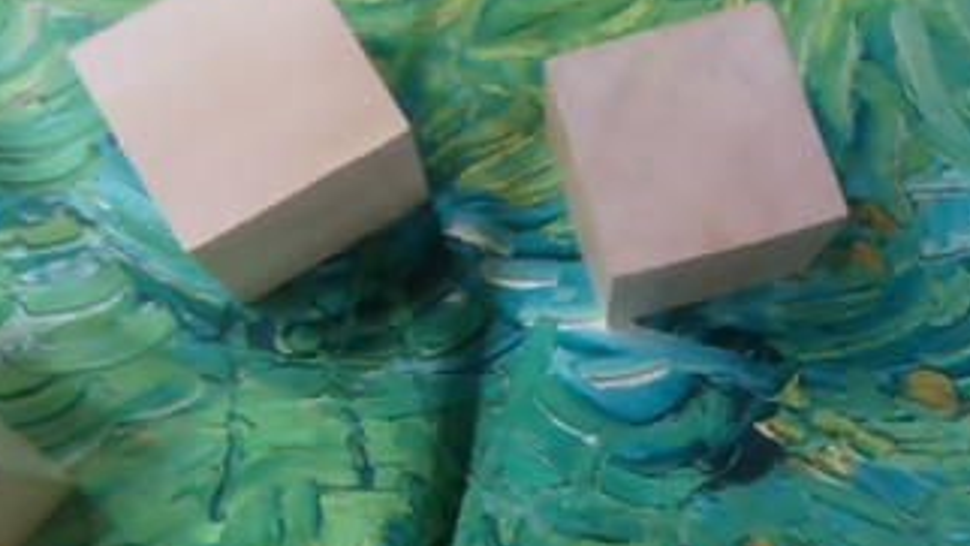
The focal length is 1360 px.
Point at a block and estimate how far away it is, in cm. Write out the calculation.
Location: (239, 95)
Opposite edges: (145, 184), (365, 58)
Apparent size = √((365 - 145)² + (184 - 58)²) = 254 px
Actual size ≈ 5.9 cm
Depth = focal length · actual size / apparent size = 1360 · 5.9 / 254 = 31.6 cm
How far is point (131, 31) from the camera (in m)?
0.33
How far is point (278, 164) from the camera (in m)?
0.32
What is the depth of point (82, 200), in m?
0.38
